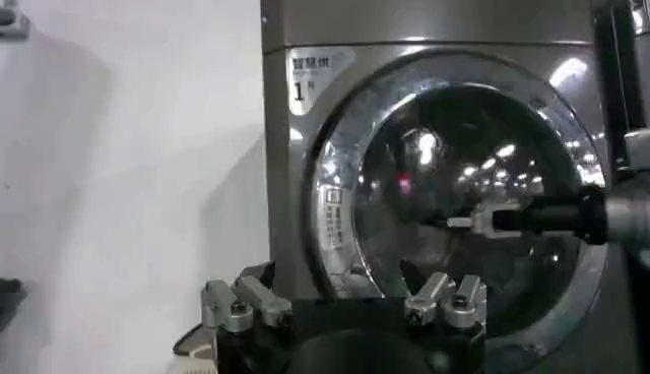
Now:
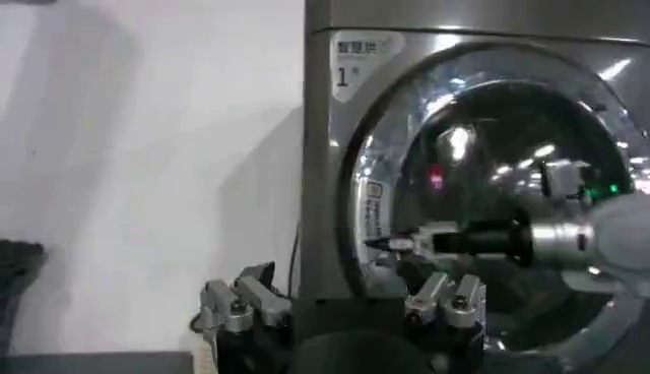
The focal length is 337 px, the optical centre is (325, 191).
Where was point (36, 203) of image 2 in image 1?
[11, 239]
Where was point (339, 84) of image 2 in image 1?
[296, 99]
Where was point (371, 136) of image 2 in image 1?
[328, 146]
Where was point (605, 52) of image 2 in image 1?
[545, 54]
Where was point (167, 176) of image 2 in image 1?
[146, 201]
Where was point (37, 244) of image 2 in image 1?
[13, 280]
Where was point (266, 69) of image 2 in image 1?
[239, 90]
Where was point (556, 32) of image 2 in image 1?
[495, 38]
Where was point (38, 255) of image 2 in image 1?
[15, 292]
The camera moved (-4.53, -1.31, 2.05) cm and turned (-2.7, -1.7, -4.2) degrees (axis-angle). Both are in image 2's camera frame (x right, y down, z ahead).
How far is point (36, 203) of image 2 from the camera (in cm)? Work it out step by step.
In image 1: (11, 239)
Lens distortion: small
With the camera's turn undone = (11, 239) rotated by (2.7, 1.7, 4.2) degrees = (28, 200)
Disparity in x = 28 - 36 = -8 px, too small to triangulate
Estimated depth ≈ 134.1 cm
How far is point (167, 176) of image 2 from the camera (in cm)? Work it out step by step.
In image 1: (146, 201)
Lens distortion: small
With the camera's turn undone = (146, 201) rotated by (2.7, 1.7, 4.2) degrees = (159, 173)
Disparity in x = 159 - 167 = -8 px, too small to triangulate
Estimated depth ≈ 136.6 cm
